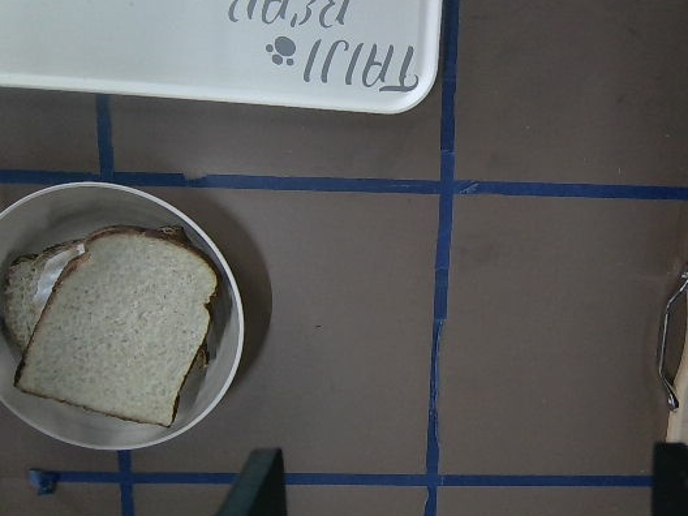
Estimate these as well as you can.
Operator: Before I do anything, I need to know how wide the bread near x=117, y=339 is. Round it.
Robot: About 4 inches.
Operator: How far back from the lens is the bread near x=117, y=339? Round it.
Robot: Maybe 17 inches.
